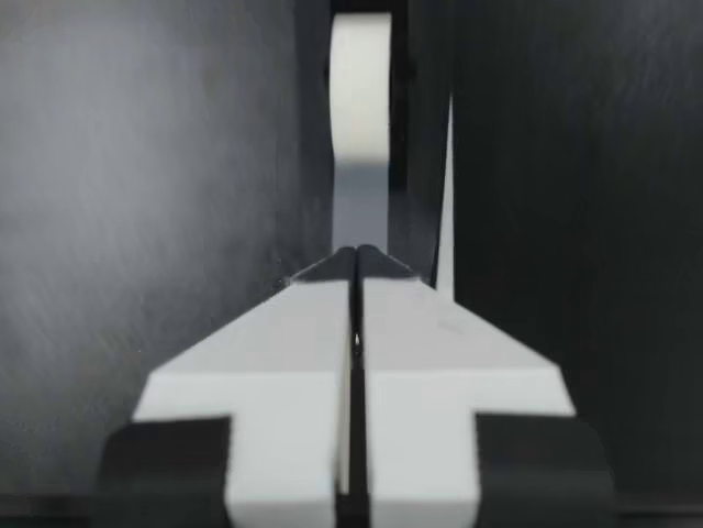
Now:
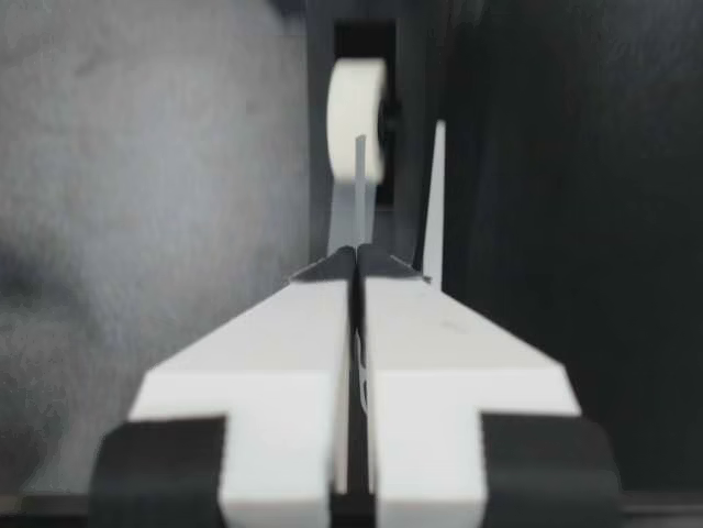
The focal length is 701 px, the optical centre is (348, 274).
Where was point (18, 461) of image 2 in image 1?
out of view
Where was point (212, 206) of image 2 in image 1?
[162, 201]
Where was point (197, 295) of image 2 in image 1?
[148, 312]
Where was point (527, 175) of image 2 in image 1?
[551, 155]
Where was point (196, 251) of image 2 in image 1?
[144, 258]
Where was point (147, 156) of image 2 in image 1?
[74, 140]
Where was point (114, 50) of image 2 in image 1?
out of view
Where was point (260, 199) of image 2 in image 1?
[224, 191]
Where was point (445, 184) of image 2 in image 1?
[453, 168]
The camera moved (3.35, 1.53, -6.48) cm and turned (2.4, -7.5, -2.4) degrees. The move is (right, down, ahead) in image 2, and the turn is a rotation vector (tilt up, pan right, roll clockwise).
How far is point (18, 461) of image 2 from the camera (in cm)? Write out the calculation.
Match in image 1: out of view, so can't triangulate
Depth by eye ≈ 39.5 cm
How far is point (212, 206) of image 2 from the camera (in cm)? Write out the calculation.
Match in image 1: (162, 201)
Lens distortion: small
Corrected for the turn = (162, 201) rotated by (-2.4, 7.5, 2.4) degrees = (260, 226)
Shift in x = 260 − 212 = 48 px
Pixels from centre = 260 − 348 = -88 px
Depth = (focal length × move right − pixels from centre × move ahead) ÷ shift = (701 × 3.35 − (-88) × (-6.48)) ÷ 48 = (2348.35 − 570.24) ÷ 48 = 1778.11 ÷ 48 = 37.0 cm
